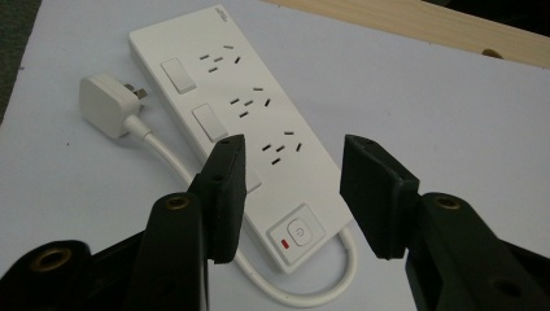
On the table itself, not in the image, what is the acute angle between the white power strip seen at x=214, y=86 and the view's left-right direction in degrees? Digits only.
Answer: 54
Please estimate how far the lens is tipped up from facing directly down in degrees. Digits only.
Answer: 25
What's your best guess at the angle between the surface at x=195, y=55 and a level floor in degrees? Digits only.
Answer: 1
